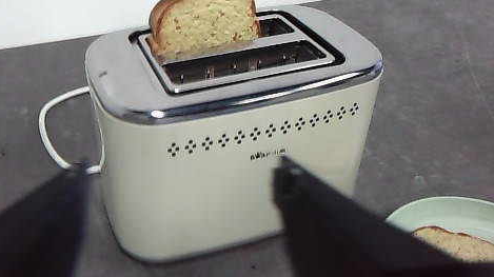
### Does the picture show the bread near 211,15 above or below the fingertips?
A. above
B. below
A

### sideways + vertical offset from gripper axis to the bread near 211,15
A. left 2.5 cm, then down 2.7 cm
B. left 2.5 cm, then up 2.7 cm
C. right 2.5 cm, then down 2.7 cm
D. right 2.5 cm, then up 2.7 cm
C

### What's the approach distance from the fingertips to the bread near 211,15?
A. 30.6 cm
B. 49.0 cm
A

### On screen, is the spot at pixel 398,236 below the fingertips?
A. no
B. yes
B

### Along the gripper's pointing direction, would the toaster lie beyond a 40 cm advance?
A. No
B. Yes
A

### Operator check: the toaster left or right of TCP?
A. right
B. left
A

